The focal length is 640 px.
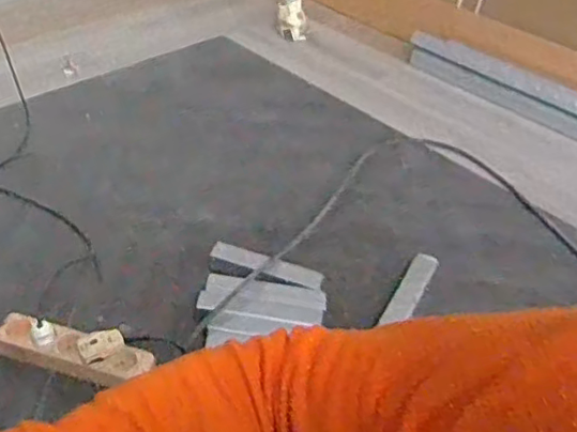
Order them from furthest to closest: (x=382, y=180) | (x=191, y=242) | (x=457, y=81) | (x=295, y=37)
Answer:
(x=295, y=37) > (x=457, y=81) > (x=382, y=180) > (x=191, y=242)

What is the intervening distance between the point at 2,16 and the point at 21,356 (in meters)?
1.360

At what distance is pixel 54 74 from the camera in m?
1.674

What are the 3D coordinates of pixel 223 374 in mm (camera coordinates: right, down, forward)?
(-41, 98, 398)

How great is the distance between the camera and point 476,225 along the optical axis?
4.372 feet

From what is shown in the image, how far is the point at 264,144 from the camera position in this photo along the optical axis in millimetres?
1508

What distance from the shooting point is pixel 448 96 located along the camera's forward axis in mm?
1700

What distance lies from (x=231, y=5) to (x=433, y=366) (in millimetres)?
2050

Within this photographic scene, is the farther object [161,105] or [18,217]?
[161,105]

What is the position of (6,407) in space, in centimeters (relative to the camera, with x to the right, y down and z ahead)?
(-40.1, 27.4, 89.0)

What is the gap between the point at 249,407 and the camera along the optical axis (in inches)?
15.19

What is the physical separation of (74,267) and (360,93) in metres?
1.006

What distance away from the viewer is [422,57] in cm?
180.4

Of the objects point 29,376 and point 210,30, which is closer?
point 29,376

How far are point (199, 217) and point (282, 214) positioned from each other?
0.172 metres

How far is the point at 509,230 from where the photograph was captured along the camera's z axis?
1.317 meters

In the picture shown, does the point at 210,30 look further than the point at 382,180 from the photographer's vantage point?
Yes

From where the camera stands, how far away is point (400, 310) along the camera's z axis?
3.526 feet

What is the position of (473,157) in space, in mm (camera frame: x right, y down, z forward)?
(417, -135, 1514)

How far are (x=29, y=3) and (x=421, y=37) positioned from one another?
1216 mm

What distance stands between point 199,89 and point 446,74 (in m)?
0.660

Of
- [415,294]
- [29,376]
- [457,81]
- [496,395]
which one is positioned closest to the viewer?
[496,395]

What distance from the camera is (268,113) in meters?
1.595
